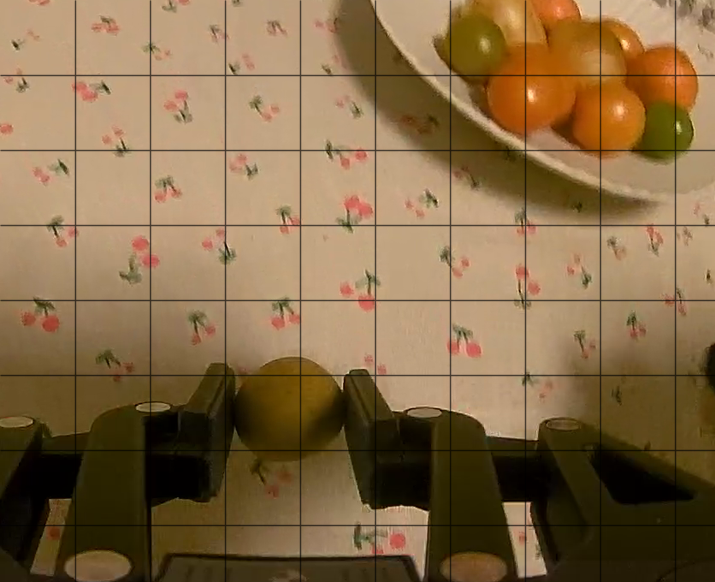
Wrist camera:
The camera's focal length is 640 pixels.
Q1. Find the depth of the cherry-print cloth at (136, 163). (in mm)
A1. 236 millimeters

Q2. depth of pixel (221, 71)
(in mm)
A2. 272 millimeters

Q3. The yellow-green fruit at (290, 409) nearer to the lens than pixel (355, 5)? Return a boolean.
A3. True

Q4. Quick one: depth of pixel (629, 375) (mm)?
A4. 247 millimeters

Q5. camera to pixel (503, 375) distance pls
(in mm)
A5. 233 millimeters

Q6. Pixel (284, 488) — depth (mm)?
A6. 193 millimeters

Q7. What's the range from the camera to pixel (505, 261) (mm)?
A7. 259 millimeters

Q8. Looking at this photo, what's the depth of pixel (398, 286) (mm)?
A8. 240 millimeters

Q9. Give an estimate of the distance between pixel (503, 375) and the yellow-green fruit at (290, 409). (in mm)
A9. 116 millimeters

